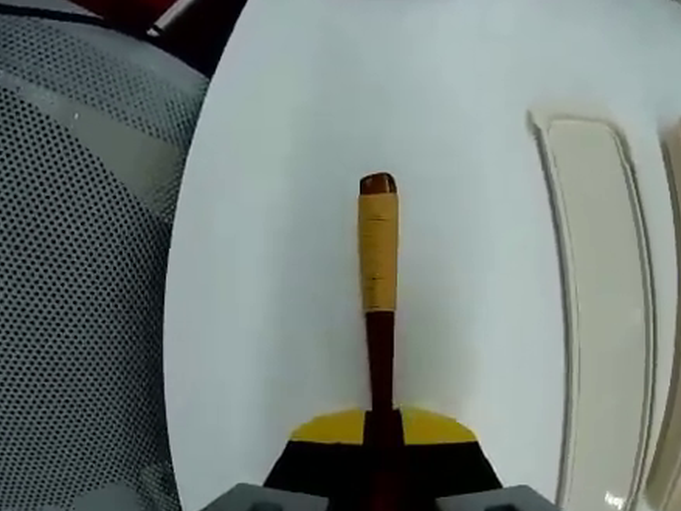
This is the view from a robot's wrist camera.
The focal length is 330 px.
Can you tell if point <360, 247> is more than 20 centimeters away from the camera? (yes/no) no
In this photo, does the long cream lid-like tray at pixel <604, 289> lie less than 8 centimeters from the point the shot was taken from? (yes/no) no
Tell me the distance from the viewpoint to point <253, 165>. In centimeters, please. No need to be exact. I'd estimate 16 centimeters.
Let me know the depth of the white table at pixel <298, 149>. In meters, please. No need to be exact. That's 0.15 meters.
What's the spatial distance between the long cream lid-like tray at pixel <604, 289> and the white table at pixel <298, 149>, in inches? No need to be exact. Roughly 6 inches in a straight line.
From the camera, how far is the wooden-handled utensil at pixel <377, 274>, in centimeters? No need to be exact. I'd say 13 centimeters.
